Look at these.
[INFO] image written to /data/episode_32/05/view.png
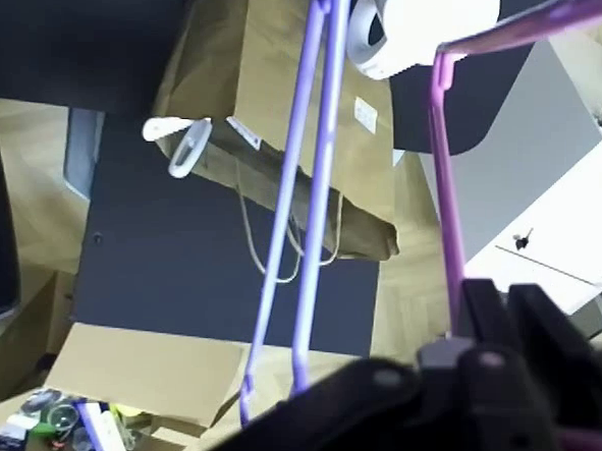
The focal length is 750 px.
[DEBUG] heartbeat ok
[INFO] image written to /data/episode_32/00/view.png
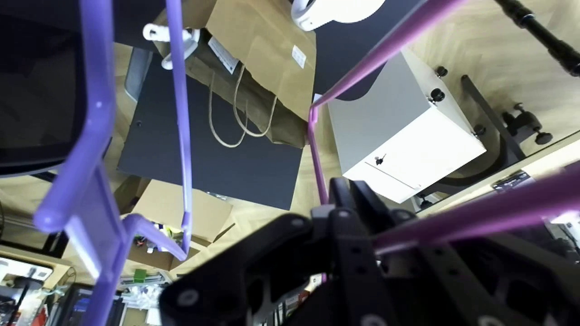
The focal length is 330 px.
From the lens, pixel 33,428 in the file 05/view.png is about 2.50 m away.
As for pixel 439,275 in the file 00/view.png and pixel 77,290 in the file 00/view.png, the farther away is pixel 77,290 in the file 00/view.png.
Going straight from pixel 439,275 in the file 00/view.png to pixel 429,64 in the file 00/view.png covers 1.85 m.
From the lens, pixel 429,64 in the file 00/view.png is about 1.72 m away.
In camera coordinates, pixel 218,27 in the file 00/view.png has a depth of 0.47 m.
